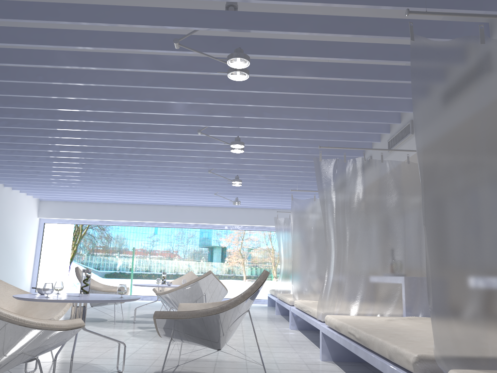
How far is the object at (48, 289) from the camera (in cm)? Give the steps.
Edges: (48, 282), (47, 297)
True size ≈ 9.1 cm
Apparent size = √((48 − 47)² + (297 − 282)²) = 15 px
Focal length ≈ 430 px
Distance from the camera = focal length × true size / apparent size = 430 × 9.1 / 15 = 260.9 cm
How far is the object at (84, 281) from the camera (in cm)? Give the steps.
Edges: (87, 268), (83, 293)
True size ≈ 17.5 cm
Apparent size = √((87 − 83)² + (293 − 268)²) = 25 px
Distance from the camera = focal length × true size / apparent size = 430 × 17.5 / 25 = 301.0 cm
